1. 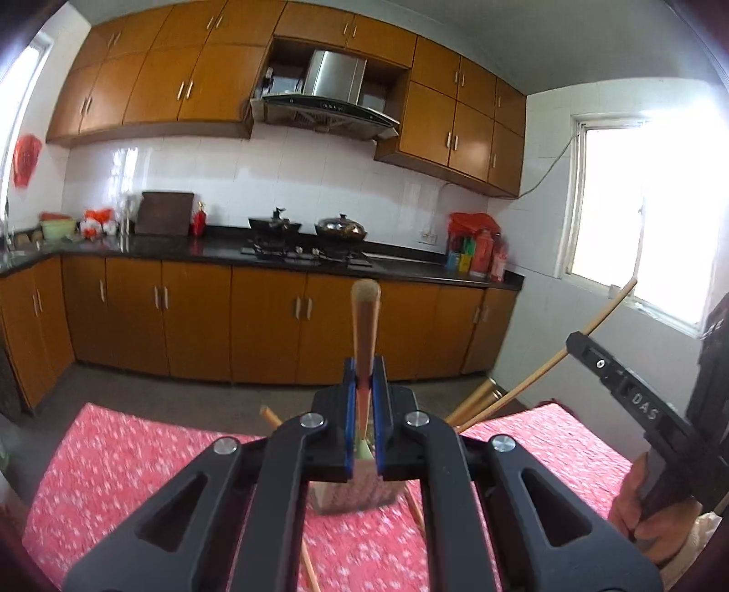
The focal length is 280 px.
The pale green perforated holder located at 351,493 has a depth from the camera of 0.3 metres.
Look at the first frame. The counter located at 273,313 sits 1.4 metres from the camera.
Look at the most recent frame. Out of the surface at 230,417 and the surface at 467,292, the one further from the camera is the surface at 467,292.
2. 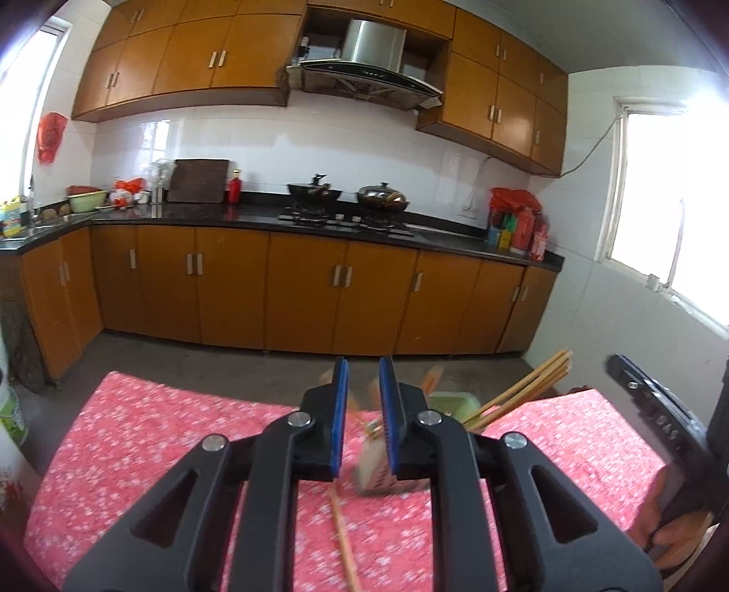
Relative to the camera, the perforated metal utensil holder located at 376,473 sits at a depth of 0.3 metres.
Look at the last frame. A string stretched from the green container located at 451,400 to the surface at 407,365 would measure 1.4 metres.
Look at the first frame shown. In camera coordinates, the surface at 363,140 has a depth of 1.8 metres.
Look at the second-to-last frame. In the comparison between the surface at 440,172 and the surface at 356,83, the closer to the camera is the surface at 356,83.
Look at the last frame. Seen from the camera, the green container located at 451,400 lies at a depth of 0.3 metres.
